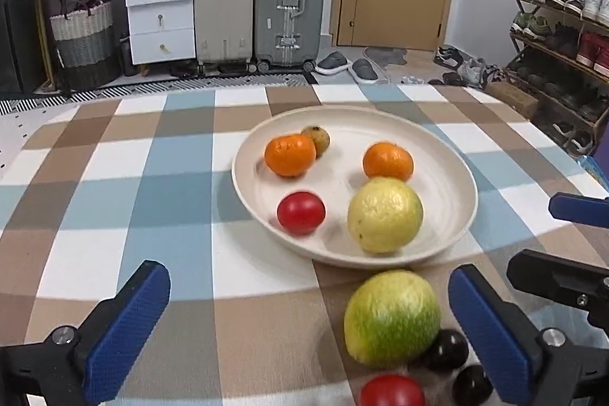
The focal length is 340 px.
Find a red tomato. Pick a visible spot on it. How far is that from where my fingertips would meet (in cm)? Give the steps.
Where the fingertips would meet: pixel (307, 255), depth ≈ 13.1 cm
Red tomato: pixel (300, 211), depth ≈ 24.0 cm
Forward = object depth - fingertip depth = 24.0 - 13.1 = 10.9 cm
Right of the fingertips ≈ -0.6 cm
Down from the fingertips ≈ -0.3 cm
Total distance = √(forward² + right² + down²) = √(10.9² + (-0.6)² + (-0.3)²) = 10.9 cm
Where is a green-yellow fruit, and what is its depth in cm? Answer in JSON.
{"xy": [391, 317], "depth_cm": 15.4}
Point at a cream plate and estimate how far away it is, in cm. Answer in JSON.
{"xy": [453, 164], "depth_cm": 29.8}
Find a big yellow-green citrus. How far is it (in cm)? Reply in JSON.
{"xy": [384, 214], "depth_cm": 21.7}
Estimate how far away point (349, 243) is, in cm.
25.1
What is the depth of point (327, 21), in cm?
226.9
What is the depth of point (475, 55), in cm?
222.1
